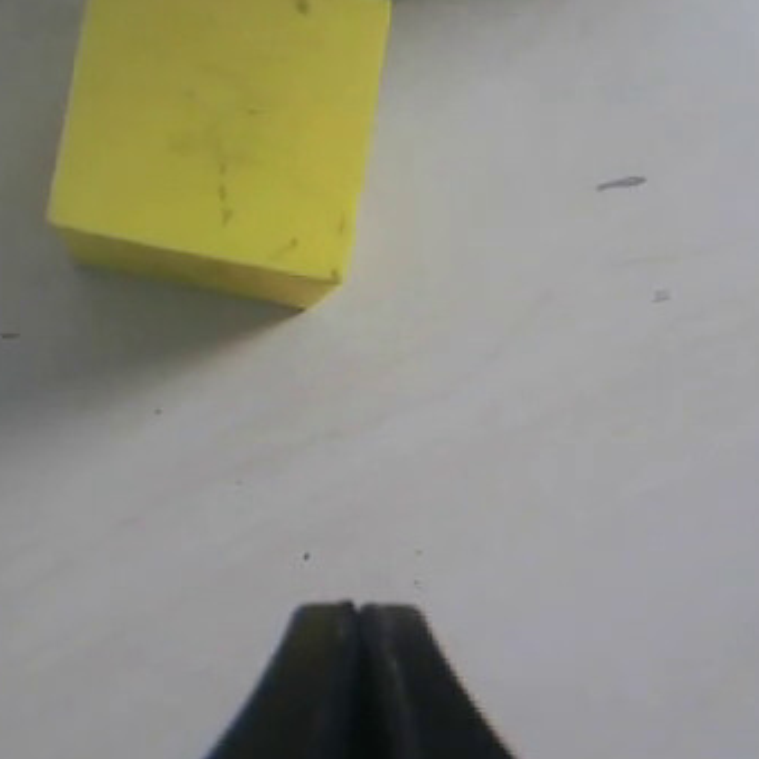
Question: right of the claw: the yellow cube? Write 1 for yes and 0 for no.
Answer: 0

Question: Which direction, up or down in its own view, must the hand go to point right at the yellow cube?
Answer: Up, in the image.

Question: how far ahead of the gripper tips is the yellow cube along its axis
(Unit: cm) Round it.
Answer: The yellow cube: 13 cm.

